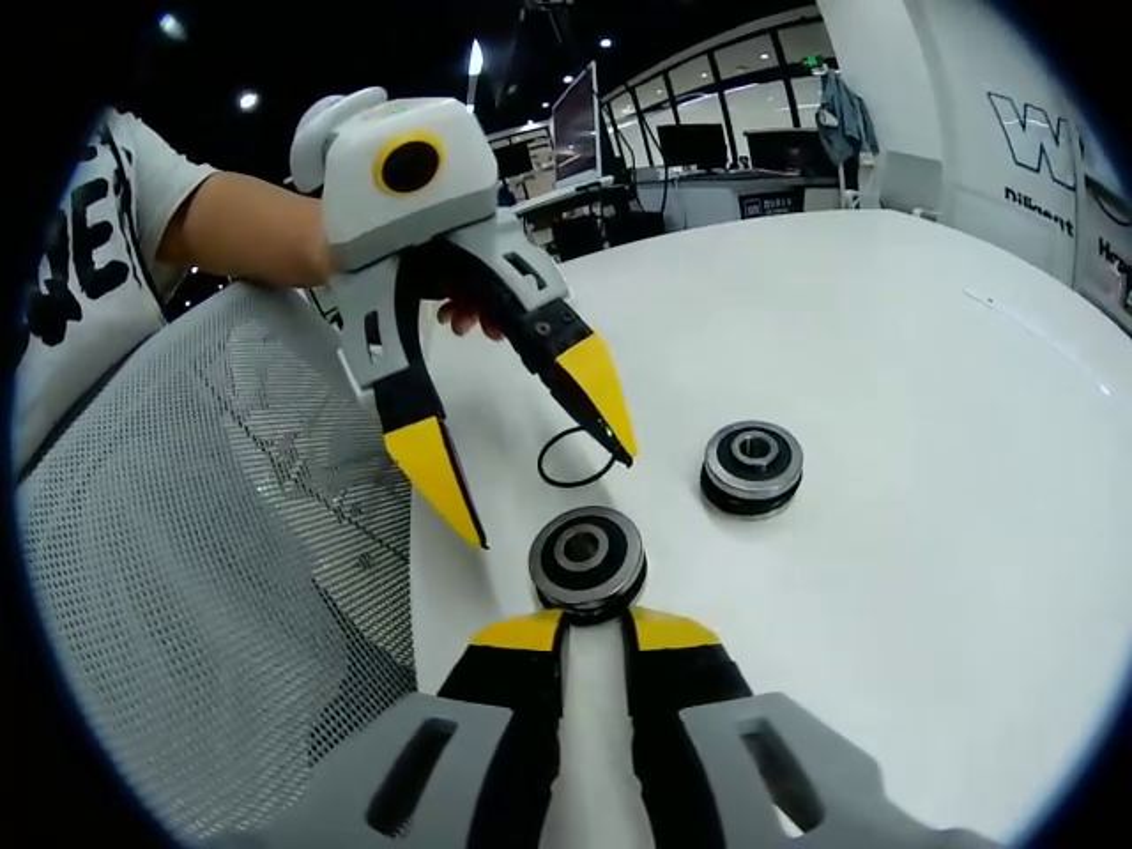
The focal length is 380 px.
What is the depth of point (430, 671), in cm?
11.8
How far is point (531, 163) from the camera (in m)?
2.671
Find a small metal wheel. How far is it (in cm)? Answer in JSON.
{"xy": [588, 556], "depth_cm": 12.5}
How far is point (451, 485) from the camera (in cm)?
11.8
